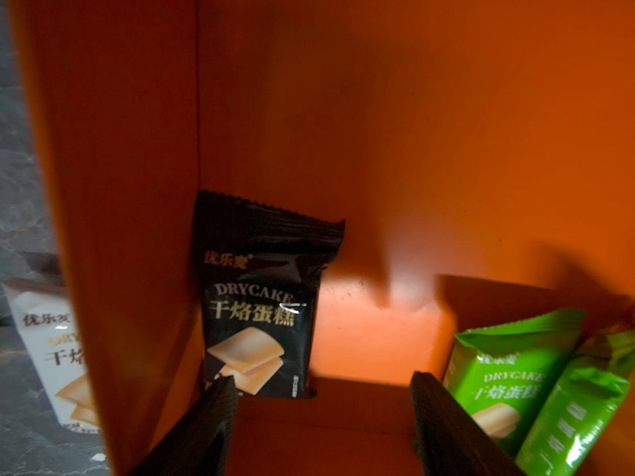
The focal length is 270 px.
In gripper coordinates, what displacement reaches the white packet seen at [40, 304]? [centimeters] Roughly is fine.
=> Left 11 cm, up 2 cm and forward 2 cm.
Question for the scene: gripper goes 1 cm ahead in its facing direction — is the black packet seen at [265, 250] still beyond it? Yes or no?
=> Yes.
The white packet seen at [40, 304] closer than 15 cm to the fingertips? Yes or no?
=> Yes.
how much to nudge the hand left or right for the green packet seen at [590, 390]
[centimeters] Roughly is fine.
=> Right 9 cm.
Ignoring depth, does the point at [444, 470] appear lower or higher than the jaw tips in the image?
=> Lower.
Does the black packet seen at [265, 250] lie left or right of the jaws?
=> Left.
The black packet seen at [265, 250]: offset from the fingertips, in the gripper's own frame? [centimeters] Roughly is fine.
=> Left 2 cm, up 4 cm and forward 2 cm.
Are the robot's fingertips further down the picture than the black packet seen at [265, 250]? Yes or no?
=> Yes.
